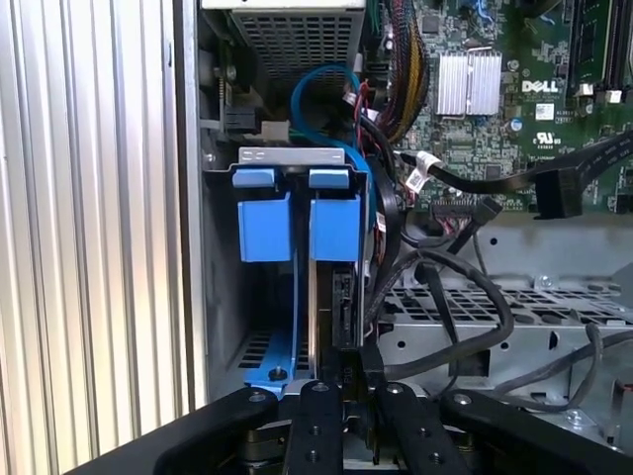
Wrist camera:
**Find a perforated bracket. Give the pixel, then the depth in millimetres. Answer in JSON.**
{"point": [474, 316], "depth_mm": 244}

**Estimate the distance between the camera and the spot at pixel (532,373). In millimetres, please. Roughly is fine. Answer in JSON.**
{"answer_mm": 218}

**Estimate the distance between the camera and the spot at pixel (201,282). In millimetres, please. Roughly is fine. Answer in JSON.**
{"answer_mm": 159}

